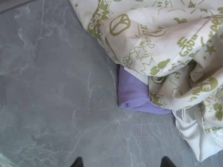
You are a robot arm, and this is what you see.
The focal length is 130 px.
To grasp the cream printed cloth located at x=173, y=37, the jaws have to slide right.
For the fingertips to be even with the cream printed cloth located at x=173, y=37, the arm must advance 9.3 cm.
